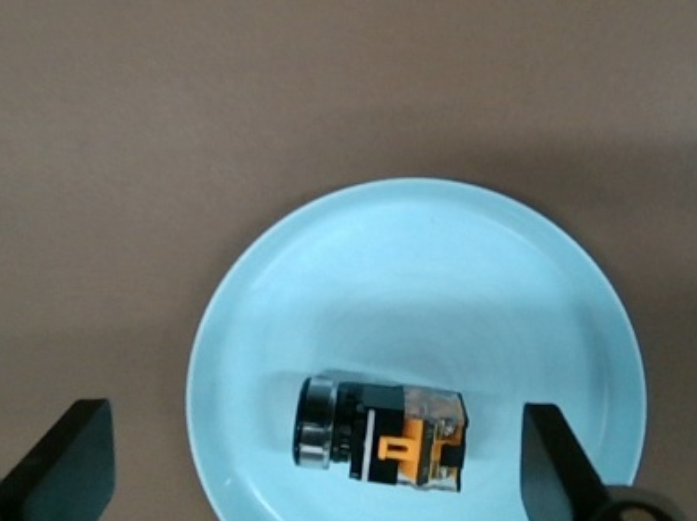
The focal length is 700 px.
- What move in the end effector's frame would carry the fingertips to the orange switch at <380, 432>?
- Right 1.8 cm; down 4.4 cm; forward 9.8 cm
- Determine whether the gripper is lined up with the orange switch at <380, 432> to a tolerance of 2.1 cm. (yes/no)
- No
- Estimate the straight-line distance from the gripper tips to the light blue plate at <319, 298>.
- 13.2 cm
